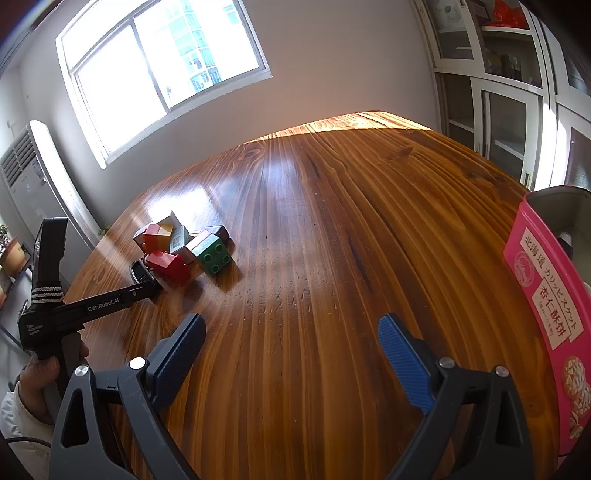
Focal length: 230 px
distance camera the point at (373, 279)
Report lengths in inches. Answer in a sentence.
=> In camera coordinates, the point at (373, 279) has a depth of 6.8 in.
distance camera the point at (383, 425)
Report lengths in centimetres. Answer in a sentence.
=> The depth of the point at (383, 425) is 9.4 cm.
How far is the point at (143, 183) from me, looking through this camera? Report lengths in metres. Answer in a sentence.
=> The point at (143, 183) sits 1.293 m from the camera.
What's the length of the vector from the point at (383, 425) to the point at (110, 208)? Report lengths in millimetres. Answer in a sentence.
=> Measured point to point, the point at (383, 425) and the point at (110, 208) are 2022 mm apart.
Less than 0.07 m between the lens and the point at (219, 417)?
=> no
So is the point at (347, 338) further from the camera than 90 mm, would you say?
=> yes
